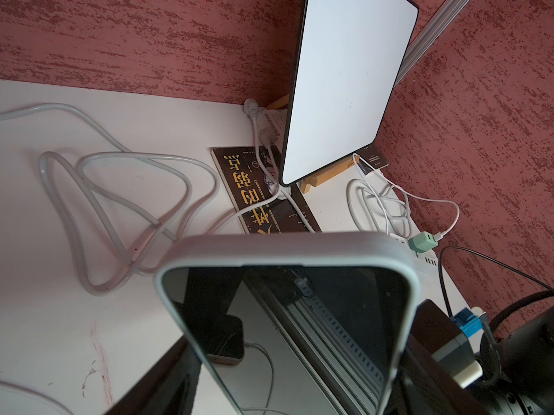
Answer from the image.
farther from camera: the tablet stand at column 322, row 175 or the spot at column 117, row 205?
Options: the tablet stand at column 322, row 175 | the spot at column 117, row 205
the tablet stand at column 322, row 175
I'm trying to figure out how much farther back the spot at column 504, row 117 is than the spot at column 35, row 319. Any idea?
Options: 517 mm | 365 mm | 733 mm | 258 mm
258 mm
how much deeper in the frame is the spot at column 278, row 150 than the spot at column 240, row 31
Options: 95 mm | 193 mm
95 mm
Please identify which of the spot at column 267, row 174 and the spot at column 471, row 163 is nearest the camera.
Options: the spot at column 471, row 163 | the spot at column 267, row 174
the spot at column 267, row 174
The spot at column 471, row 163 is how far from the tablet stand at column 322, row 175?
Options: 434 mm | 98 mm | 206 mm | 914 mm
434 mm
